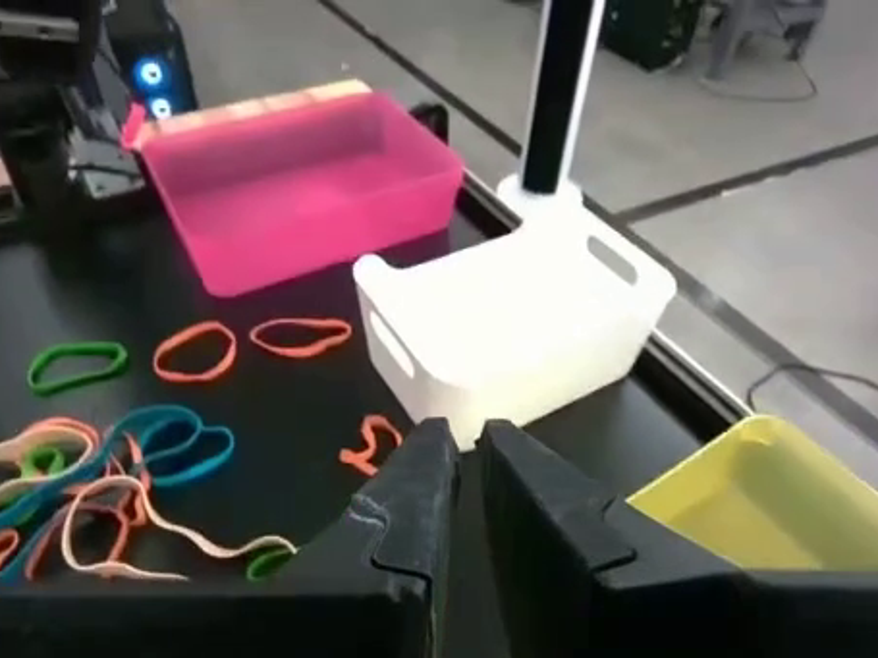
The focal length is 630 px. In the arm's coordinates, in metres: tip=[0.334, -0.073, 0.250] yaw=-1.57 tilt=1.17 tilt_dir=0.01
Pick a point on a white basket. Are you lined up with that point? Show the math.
White basket: pixel (510, 325)
Going straight down, the gripper lands: below the image
Gap right in the image ≈ 0.061 m
Gap up in the image ≈ 0.305 m
Image right, in the arm's axes = (cos(yaw), sin(yaw)) = (cos(-1.57), sin(-1.57)) = (0.001, -1.000)
Image up, in the arm's axes = (-sin(yaw), cos(yaw)) = (1.000, 0.001)
Move = gap right × image right + gap up × image up = 0.061 × (0.001, -1.000) + 0.305 × (1.000, 0.001) = (0.305, -0.061) m
Target = tip + move = (0.334, -0.073) + (0.305, -0.061) = (0.639, -0.134) m
Distance to move = √(0.305² + (-0.061)²) = 0.311 m
Lined up (within 0.02 m)? 0.311 ≥ 0.02, so no
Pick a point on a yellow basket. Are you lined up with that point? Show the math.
Yellow basket: pixel (763, 500)
Going straight down, the gripper lands: below the image
Gap right in the image ≈ 0.200 m
Gap up in the image ≈ 0.144 m
Image right, in the arm's axes = (cos(yaw), sin(yaw)) = (cos(-1.57), sin(-1.57)) = (0.001, -1.000)
Image up, in the arm's axes = (-sin(yaw), cos(yaw)) = (1.000, 0.001)
Move = gap right × image right + gap up × image up = 0.200 × (0.001, -1.000) + 0.144 × (1.000, 0.001) = (0.144, -0.200) m
Target = tip + move = (0.334, -0.073) + (0.144, -0.200) = (0.478, -0.273) m
Distance to move = √(0.144² + (-0.200)²) = 0.246 m
Lined up (within 0.02 m)? 0.246 ≥ 0.02, so no
